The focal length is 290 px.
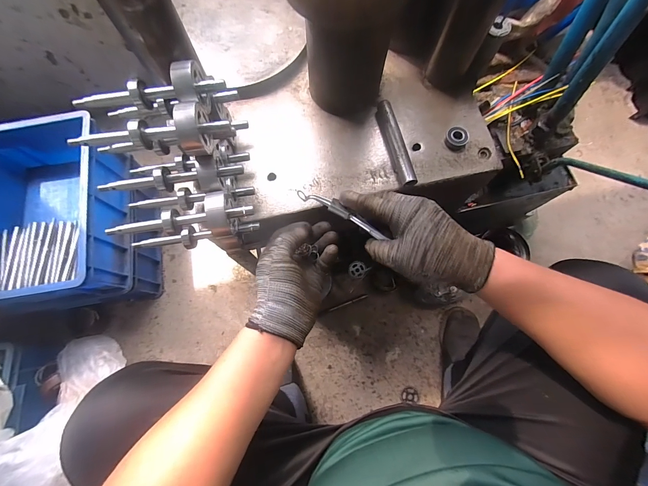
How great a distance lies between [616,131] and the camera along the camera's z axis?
0.984m

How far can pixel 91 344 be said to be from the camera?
68.5cm

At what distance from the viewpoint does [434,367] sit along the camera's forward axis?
76.5 centimetres

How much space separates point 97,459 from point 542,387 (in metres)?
0.507

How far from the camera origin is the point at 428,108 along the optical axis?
0.467 metres

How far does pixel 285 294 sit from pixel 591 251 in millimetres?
931

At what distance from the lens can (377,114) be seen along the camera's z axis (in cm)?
45.5

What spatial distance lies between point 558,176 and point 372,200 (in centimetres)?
57.8

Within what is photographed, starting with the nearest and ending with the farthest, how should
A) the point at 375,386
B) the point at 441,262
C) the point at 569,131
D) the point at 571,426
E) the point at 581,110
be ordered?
1. the point at 441,262
2. the point at 571,426
3. the point at 569,131
4. the point at 375,386
5. the point at 581,110

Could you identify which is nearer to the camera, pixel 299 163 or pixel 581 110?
pixel 299 163

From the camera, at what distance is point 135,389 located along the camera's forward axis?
0.330m

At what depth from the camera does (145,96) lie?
0.315 m

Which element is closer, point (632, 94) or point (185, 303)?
point (185, 303)

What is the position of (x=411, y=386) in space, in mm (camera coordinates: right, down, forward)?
(229, 373, 754)

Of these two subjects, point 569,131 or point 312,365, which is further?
point 312,365

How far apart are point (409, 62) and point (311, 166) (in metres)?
0.258

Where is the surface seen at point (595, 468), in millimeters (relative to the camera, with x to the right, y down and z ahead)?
(308, 255, 327)

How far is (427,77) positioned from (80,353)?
0.926 meters

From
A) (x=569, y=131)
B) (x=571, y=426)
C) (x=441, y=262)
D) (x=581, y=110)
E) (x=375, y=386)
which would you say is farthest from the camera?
(x=581, y=110)

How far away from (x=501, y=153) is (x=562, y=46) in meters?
0.172

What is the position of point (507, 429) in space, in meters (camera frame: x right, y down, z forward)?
(0.241, 0.244, 0.378)

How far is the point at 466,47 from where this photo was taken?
0.414m

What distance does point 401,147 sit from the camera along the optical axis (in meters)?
0.423
